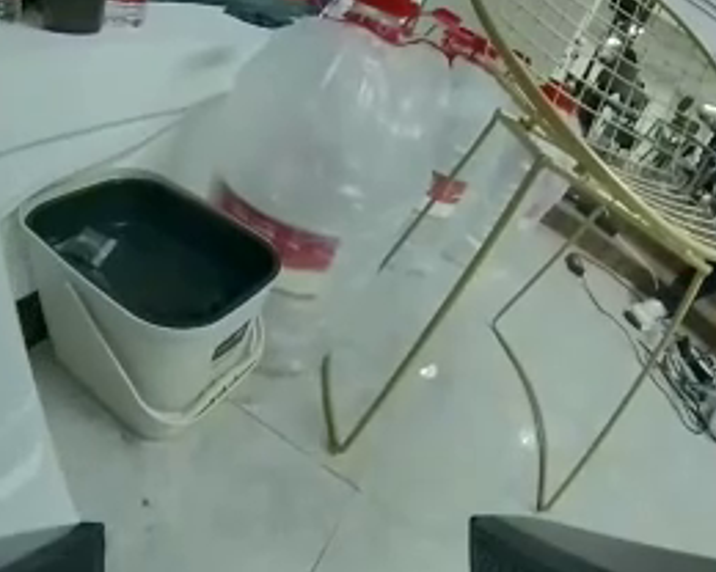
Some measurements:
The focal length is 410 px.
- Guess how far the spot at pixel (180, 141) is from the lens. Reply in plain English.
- The depth is 21.3 in.
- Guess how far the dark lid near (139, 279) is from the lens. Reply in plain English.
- The depth is 17.1 in.
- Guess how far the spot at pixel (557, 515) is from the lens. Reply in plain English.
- The depth is 24.6 in.
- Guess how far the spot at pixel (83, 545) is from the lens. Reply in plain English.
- The depth is 2.4 in.
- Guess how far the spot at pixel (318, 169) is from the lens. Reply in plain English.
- The depth is 17.0 in.
